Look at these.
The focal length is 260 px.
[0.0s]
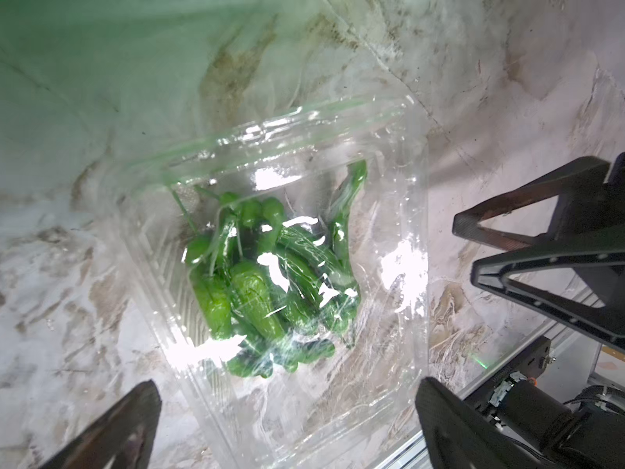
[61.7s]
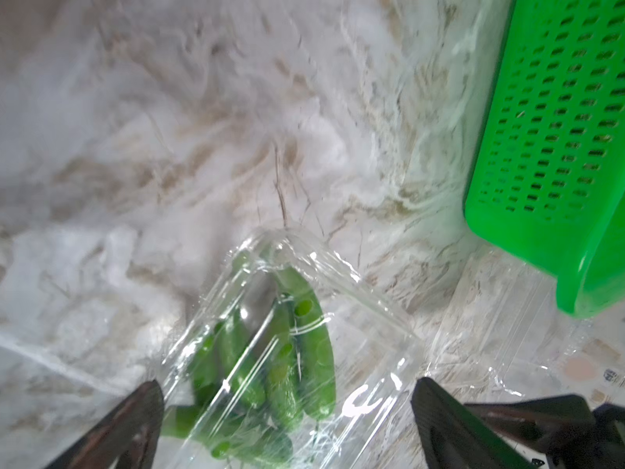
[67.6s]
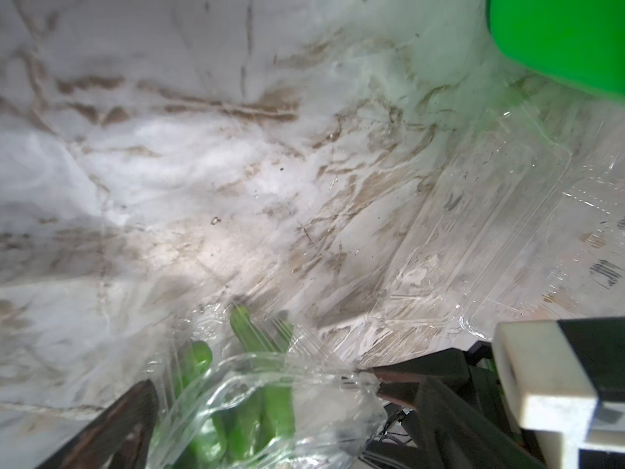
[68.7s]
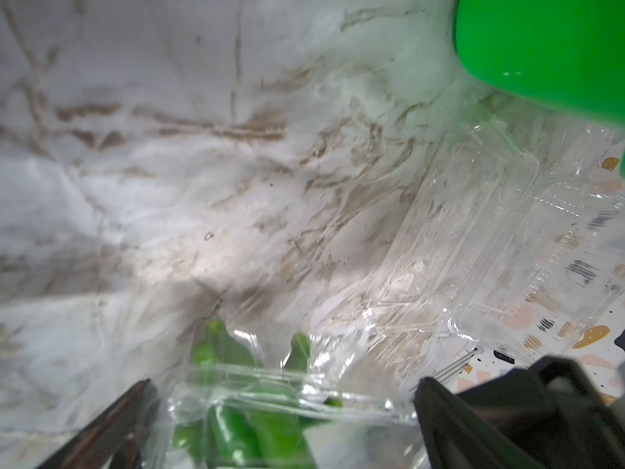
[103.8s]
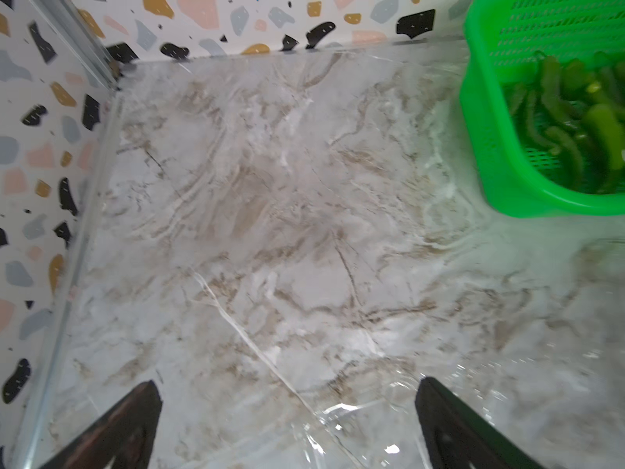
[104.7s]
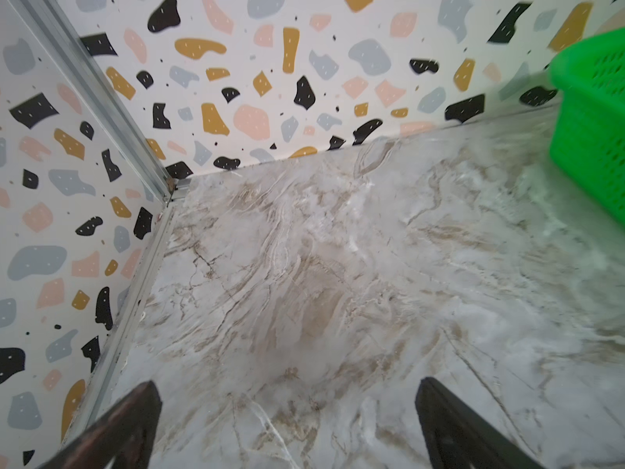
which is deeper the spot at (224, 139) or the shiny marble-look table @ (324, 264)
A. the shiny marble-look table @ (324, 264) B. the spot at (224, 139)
B
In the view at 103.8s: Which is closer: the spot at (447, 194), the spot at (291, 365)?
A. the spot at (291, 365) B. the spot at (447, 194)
A
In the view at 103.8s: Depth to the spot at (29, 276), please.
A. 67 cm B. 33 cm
B
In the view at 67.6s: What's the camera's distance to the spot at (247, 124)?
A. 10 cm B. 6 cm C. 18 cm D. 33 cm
A
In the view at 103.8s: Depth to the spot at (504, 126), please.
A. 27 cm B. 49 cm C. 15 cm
A
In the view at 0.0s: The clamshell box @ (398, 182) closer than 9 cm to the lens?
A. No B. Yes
A
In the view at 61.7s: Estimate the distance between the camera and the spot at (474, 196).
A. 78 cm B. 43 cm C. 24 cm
C
